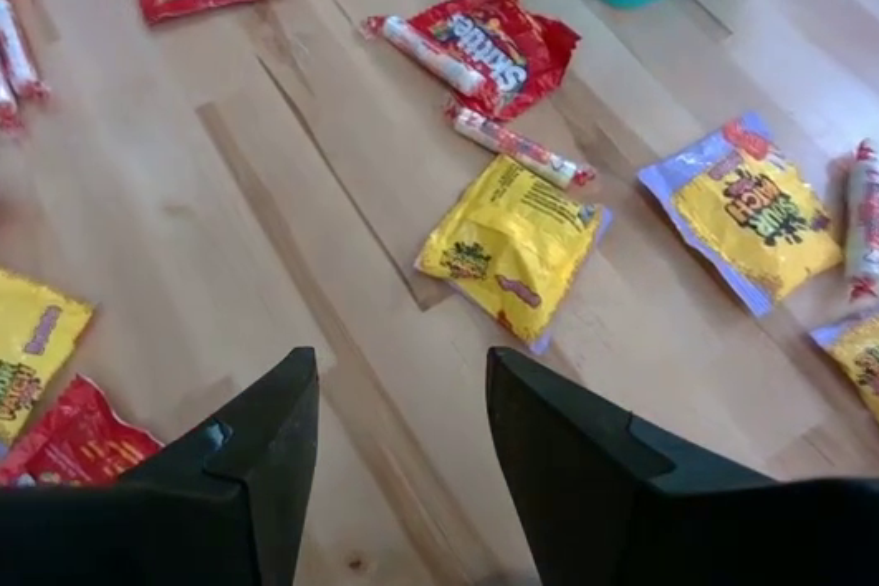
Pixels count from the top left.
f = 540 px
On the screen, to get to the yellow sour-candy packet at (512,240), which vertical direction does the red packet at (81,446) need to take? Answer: Up.
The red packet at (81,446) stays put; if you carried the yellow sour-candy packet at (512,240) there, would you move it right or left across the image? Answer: Left.
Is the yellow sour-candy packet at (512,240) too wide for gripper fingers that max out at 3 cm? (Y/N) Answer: Y.
